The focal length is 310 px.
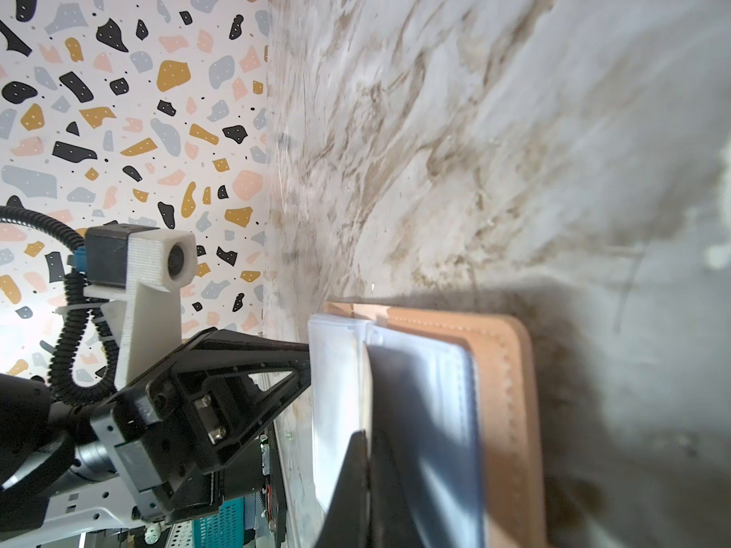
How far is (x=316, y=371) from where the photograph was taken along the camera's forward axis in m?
0.172

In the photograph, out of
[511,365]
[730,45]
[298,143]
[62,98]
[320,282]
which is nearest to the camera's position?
[730,45]

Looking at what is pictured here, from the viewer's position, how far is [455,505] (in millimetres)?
71

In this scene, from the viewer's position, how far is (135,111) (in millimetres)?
551

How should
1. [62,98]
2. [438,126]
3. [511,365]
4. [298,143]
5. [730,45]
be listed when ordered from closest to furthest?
[730,45] → [511,365] → [438,126] → [298,143] → [62,98]

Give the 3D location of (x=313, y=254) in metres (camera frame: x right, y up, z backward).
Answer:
(-0.041, 0.014, -0.242)

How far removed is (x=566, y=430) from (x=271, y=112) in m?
0.539

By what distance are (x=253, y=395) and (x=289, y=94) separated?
11.43 inches

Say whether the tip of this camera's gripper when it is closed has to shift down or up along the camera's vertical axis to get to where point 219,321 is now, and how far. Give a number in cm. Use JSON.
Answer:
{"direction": "down", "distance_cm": 4.9}

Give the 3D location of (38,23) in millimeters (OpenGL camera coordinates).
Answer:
(-510, 367, -484)

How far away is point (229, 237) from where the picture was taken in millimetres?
653

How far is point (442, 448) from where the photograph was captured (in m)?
0.075

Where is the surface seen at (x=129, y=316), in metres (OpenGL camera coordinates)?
(-0.129, -0.022, -0.170)

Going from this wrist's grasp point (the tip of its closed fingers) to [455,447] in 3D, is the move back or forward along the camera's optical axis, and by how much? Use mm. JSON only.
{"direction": "back", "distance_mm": 24}

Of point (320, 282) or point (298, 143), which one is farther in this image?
point (298, 143)

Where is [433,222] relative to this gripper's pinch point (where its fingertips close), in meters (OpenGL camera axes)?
(0.021, 0.065, -0.002)

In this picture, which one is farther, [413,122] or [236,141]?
[236,141]

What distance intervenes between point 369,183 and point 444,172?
56 mm

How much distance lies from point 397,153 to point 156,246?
13.6 centimetres

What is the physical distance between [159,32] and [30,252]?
16.84 inches

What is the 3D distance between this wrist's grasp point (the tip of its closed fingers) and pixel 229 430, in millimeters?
132

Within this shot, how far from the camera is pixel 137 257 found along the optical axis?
0.167m

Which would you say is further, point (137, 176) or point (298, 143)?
point (137, 176)

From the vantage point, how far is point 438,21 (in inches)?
3.71

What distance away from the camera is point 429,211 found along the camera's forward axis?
0.325ft

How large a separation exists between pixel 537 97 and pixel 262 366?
18.0cm

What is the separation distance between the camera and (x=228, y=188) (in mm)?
629
